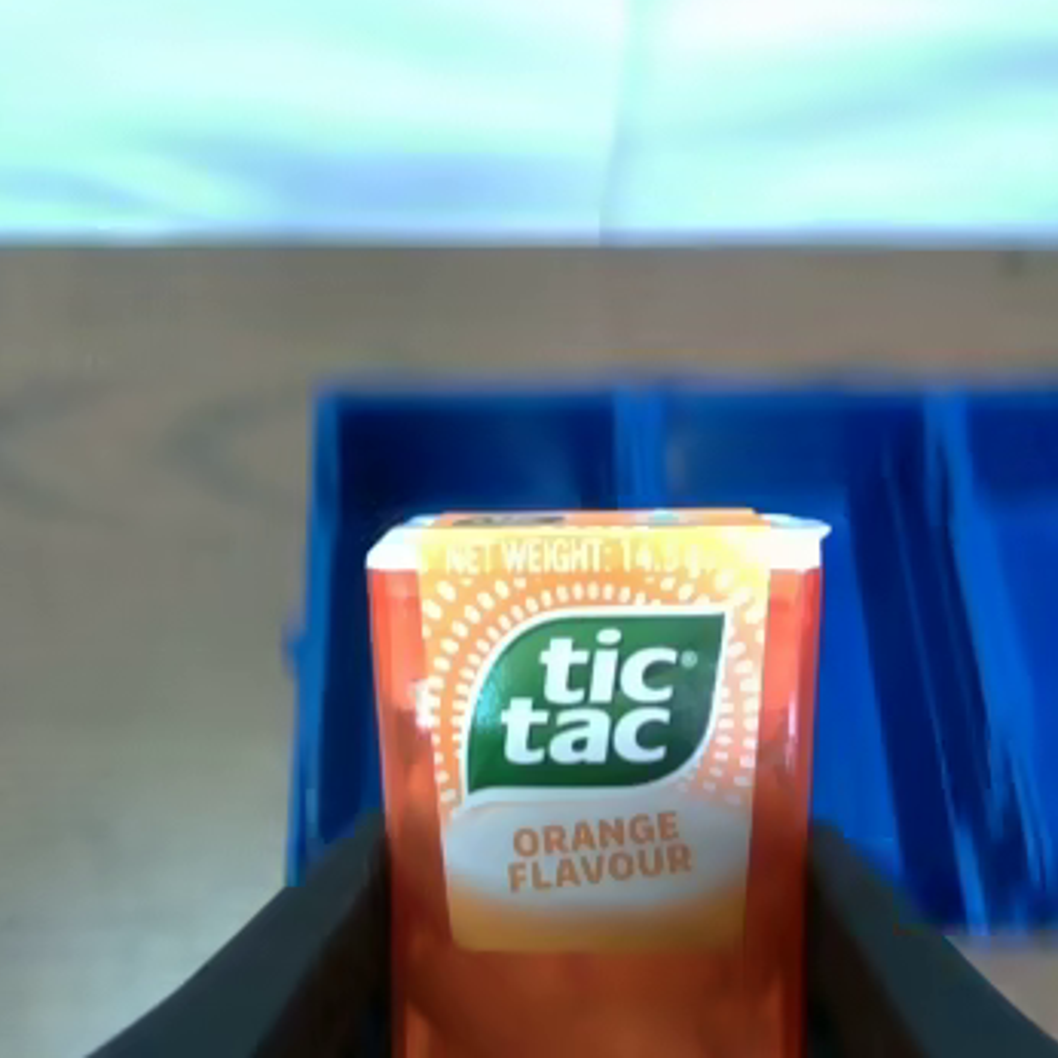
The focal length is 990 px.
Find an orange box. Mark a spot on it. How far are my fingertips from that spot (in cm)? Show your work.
Where the fingertips would meet: pixel (580, 877), depth ≈ 9.6 cm
Orange box: pixel (594, 634), depth ≈ 8.0 cm
Ahead = object depth - fingertip depth = 8.0 - 9.6 = -1.6 cm
Right of the fingertips ≈ 0.1 cm
Down from the fingertips ≈ -2.6 cm
Distance = √(ahead² + right² + down²) = √((-1.6)² + 0.1² + (-2.6)²) = 3.1 cm
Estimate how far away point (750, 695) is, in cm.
8.1
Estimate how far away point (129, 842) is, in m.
0.32
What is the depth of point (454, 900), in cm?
8.2
